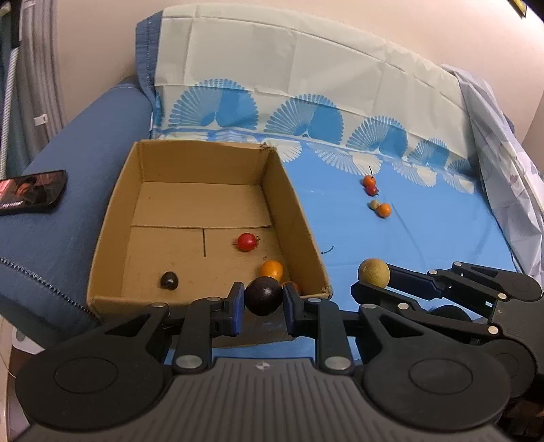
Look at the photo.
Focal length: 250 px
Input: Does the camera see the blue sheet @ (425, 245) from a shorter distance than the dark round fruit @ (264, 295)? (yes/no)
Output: No.
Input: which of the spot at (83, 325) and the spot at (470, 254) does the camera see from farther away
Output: The spot at (470, 254).
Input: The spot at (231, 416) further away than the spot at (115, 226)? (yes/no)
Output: No.
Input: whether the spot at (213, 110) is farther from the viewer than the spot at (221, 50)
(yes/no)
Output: Yes.
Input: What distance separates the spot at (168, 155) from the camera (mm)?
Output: 459 mm.
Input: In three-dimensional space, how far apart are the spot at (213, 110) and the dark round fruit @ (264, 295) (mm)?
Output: 676 mm.
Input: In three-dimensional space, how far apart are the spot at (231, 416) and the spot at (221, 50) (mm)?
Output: 762 mm.
